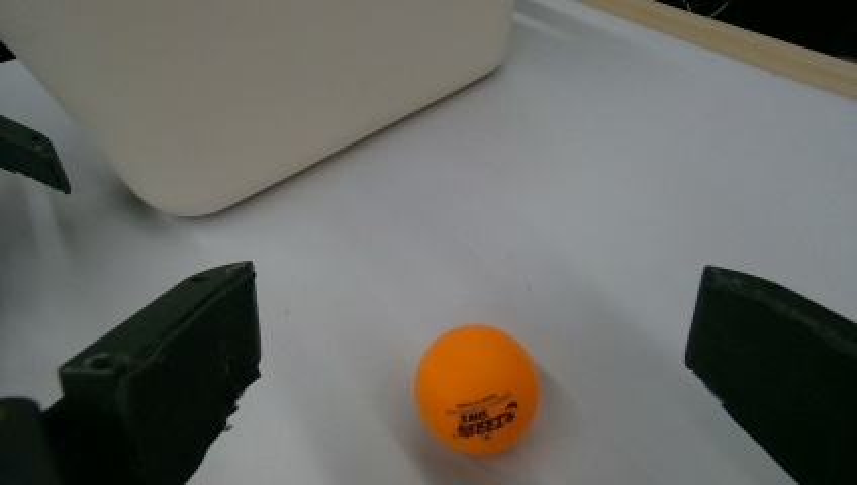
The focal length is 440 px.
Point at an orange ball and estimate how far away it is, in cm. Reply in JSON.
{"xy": [478, 374], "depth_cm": 12.9}
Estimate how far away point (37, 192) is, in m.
0.250
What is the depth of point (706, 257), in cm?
19.4
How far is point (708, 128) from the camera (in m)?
0.253
